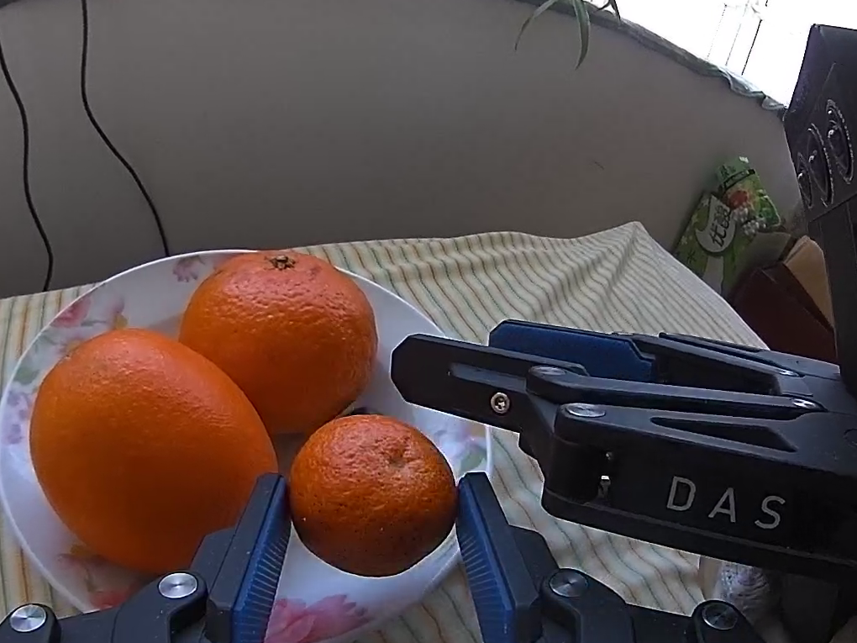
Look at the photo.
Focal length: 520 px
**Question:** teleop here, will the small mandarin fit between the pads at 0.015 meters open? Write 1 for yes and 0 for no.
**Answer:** 0

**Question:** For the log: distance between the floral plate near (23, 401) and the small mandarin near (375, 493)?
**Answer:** approximately 0.136 meters

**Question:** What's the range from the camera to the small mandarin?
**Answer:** approximately 0.100 meters

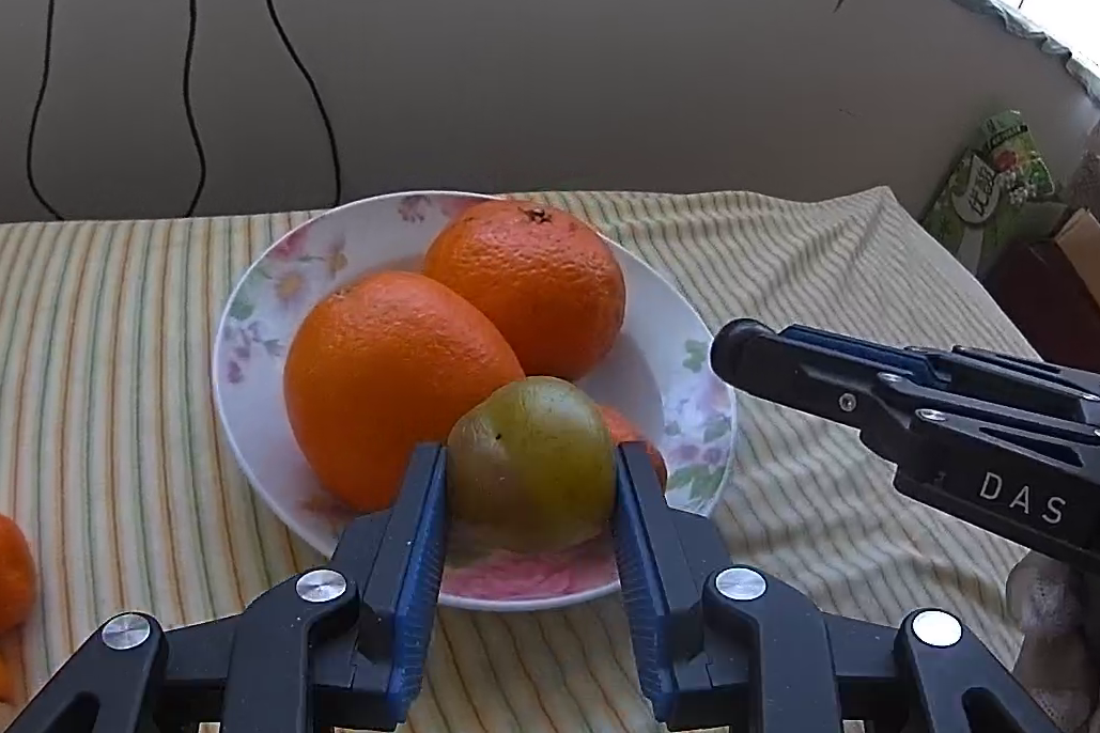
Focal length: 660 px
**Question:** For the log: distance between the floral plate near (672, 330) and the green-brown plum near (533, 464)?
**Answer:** approximately 0.158 meters

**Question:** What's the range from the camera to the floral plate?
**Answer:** approximately 0.250 meters

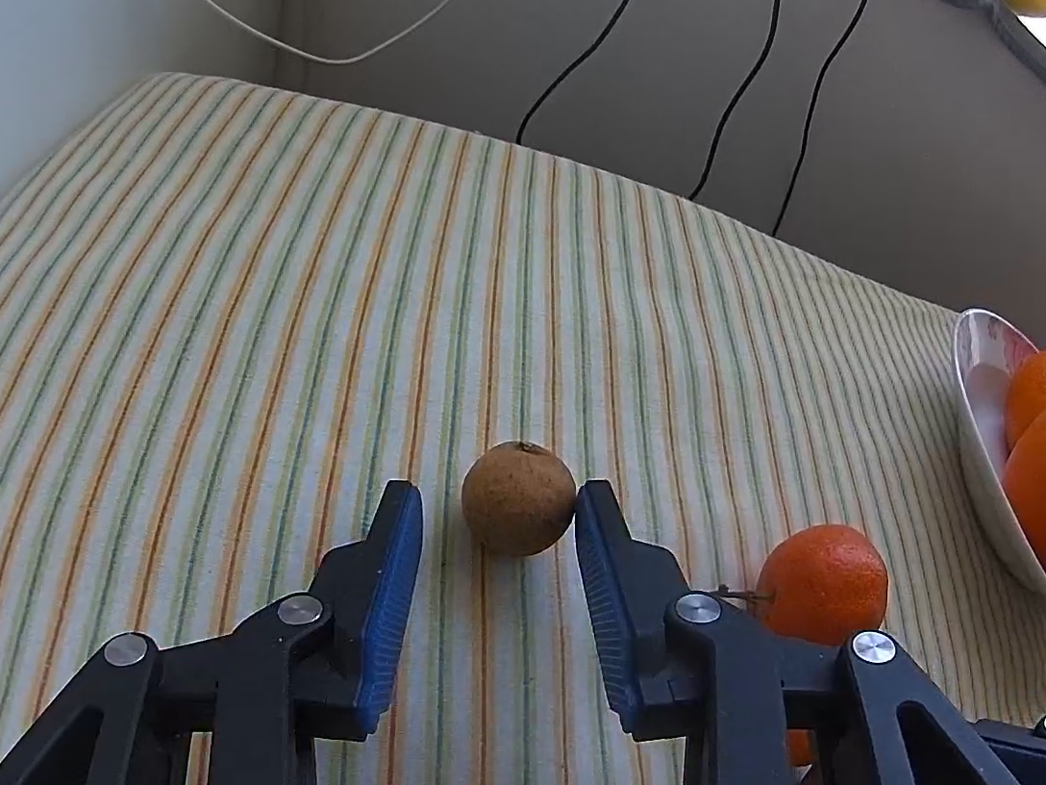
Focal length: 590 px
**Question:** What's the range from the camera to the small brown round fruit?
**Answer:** approximately 0.116 meters

